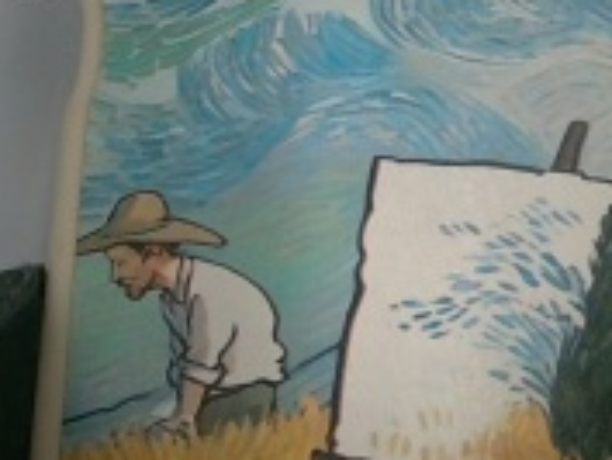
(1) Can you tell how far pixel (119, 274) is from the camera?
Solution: 83 mm
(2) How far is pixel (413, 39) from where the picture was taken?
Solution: 92 mm
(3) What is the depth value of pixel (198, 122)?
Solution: 88 mm
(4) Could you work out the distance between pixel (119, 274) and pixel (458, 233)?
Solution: 38 mm
